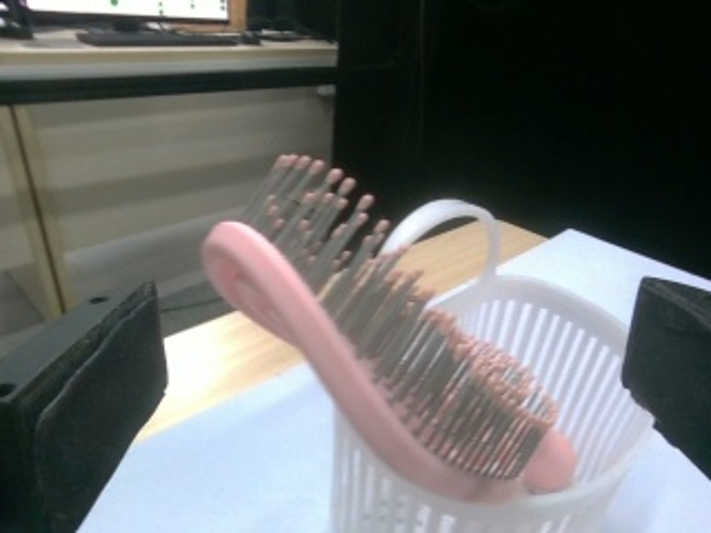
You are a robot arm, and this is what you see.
(1) Does the photo show a brush?
Solution: yes
